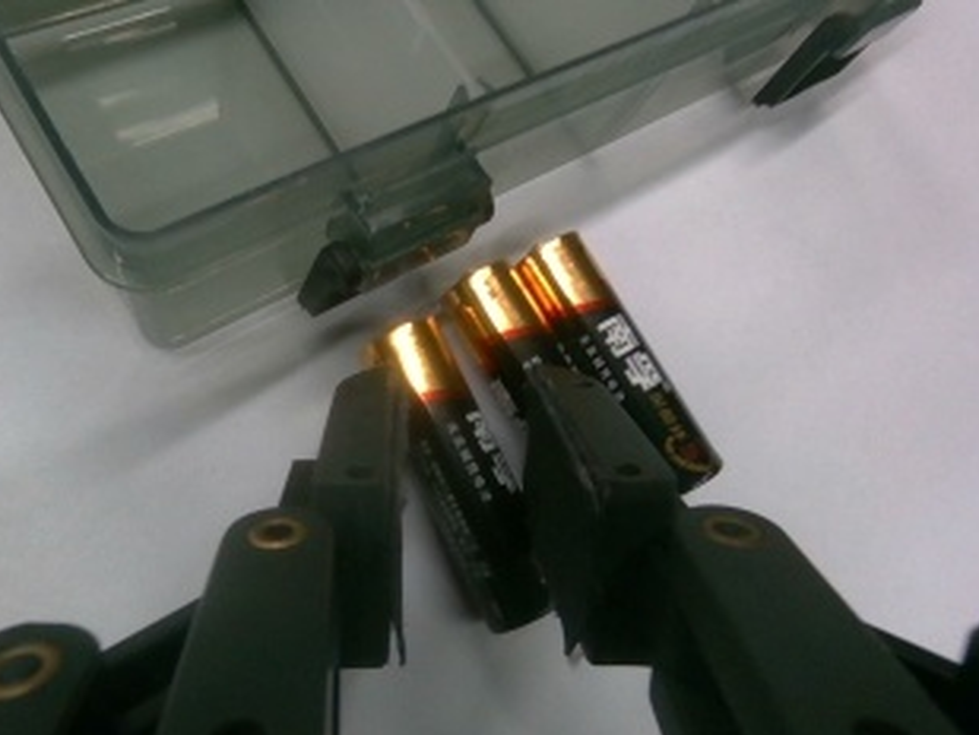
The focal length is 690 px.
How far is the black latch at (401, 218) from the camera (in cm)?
9.6
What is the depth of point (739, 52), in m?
0.13
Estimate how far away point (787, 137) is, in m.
0.16
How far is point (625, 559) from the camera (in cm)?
6.9
